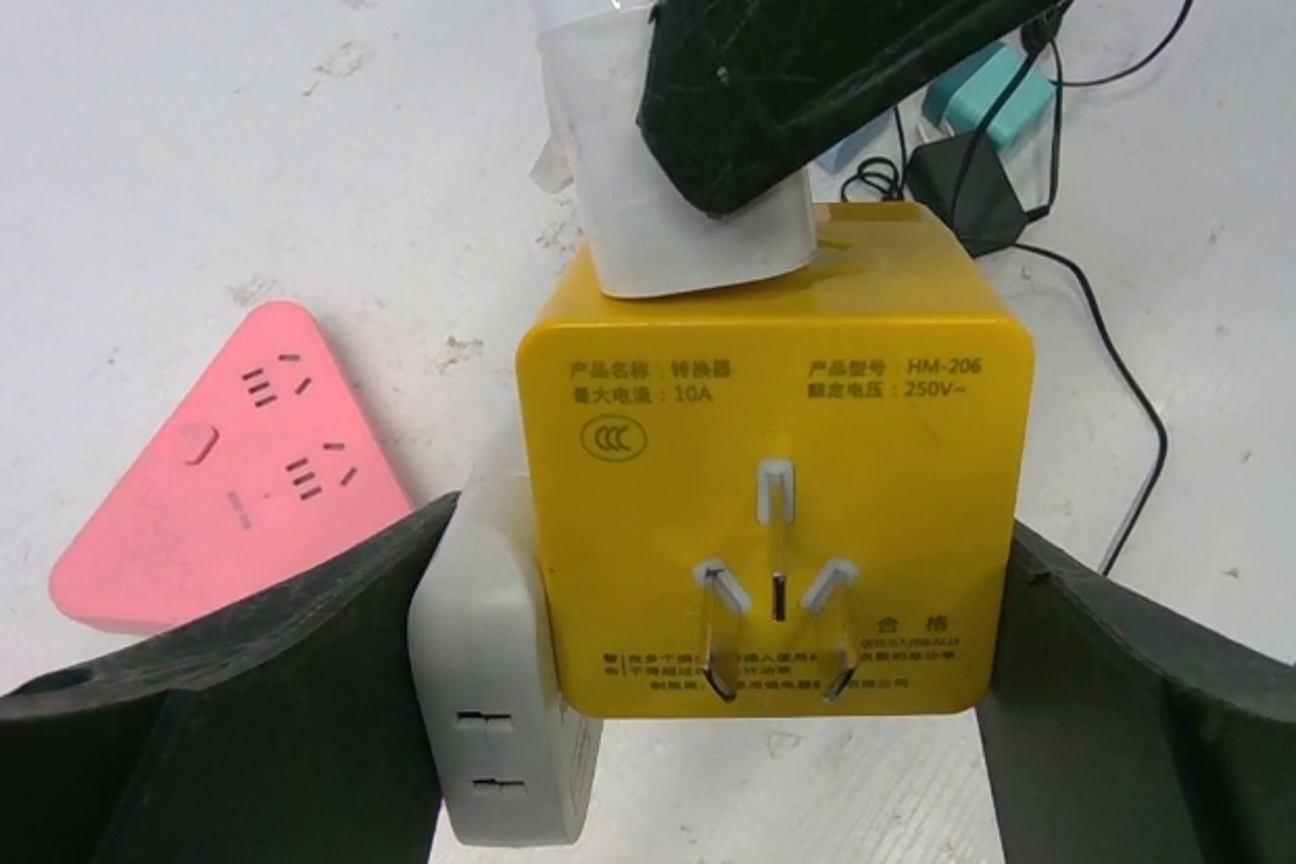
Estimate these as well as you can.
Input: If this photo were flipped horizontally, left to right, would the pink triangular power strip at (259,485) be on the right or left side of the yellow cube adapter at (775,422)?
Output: right
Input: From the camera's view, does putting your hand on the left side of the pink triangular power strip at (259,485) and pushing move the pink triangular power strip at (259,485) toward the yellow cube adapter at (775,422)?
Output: yes
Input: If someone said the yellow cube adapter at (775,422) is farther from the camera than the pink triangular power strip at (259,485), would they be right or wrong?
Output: wrong
